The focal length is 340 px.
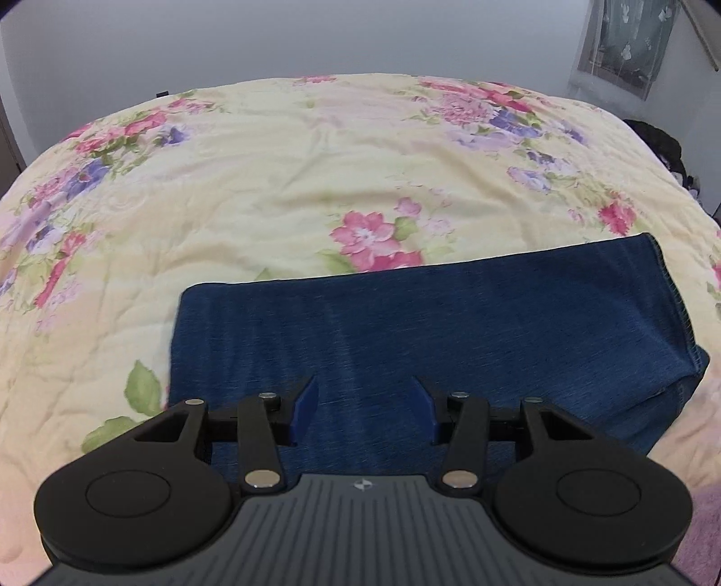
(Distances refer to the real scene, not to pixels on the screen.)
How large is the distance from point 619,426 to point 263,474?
29.6 centimetres

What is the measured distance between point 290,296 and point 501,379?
0.19 m

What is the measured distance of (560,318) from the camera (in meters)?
0.28

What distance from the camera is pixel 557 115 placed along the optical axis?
62.7 cm

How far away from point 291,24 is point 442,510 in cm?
192.3

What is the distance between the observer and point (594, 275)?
290mm

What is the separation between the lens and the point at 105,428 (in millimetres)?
210

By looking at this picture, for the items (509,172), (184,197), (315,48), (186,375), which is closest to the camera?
(186,375)

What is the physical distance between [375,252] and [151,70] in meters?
2.02

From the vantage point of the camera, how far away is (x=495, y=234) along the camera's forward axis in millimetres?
366

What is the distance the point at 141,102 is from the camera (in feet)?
4.74

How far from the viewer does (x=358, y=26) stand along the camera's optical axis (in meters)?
1.30

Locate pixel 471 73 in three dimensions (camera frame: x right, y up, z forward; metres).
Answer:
(0.621, 1.297, 1.526)

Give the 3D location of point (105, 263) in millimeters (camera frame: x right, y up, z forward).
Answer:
(-290, 42, 297)

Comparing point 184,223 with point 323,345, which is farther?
point 184,223

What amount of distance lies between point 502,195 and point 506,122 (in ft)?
0.92

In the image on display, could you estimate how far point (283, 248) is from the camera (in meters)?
0.34

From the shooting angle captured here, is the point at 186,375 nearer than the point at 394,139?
Yes

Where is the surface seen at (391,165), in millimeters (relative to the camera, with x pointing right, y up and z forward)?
(40, 184, 430)

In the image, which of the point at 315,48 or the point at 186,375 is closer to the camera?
the point at 186,375

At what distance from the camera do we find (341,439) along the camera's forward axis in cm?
21.9

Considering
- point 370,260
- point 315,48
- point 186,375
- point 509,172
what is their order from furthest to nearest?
1. point 315,48
2. point 509,172
3. point 370,260
4. point 186,375

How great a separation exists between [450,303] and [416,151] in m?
0.28
